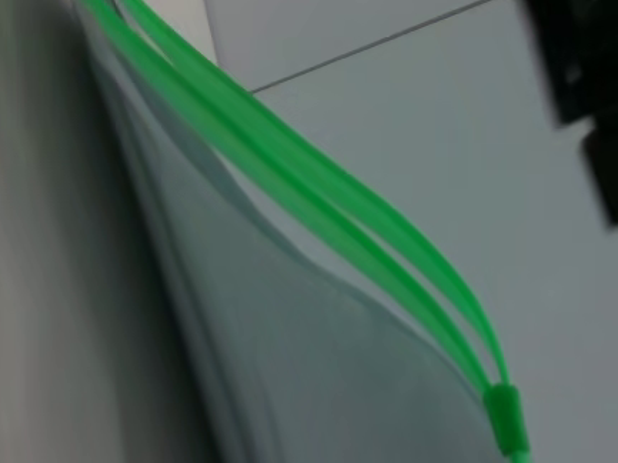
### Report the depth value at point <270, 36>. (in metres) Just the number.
0.564

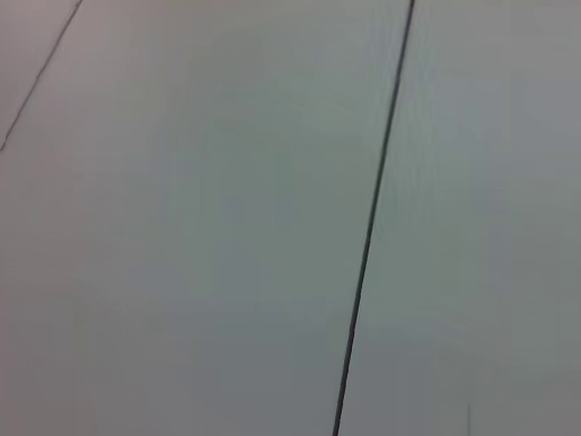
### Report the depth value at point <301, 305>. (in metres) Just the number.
0.525

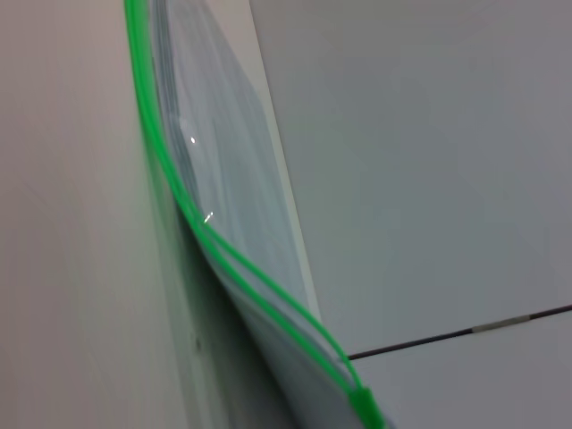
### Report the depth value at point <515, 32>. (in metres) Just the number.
0.486

